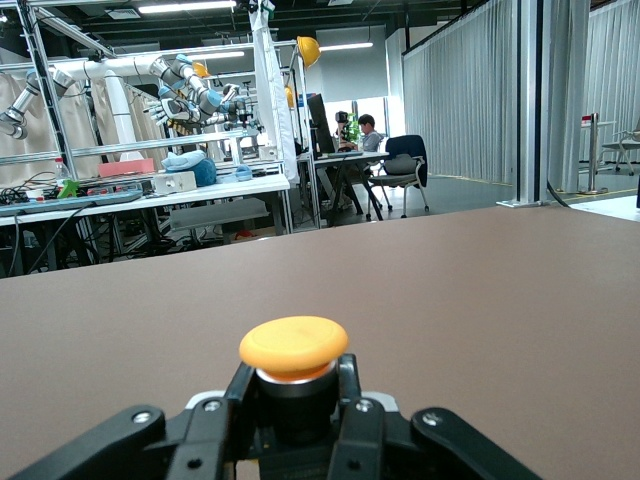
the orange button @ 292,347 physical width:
3.4 cm
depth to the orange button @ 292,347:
11.8 cm
